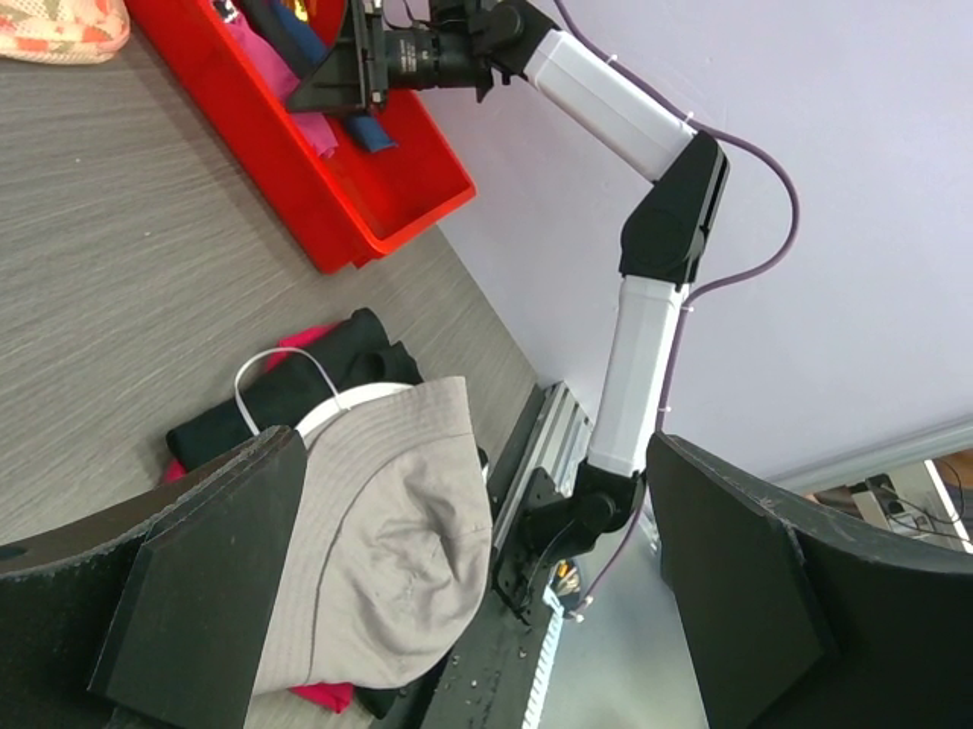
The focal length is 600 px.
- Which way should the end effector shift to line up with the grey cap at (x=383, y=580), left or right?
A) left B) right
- A) left
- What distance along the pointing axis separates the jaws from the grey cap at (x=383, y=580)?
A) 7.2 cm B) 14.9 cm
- A) 7.2 cm
